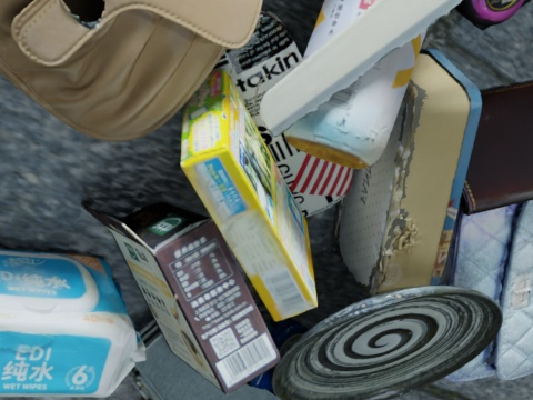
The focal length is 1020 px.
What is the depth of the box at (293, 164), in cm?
68.2
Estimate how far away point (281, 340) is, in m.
0.749
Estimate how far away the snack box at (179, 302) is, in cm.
65.1
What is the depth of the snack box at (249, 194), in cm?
63.6
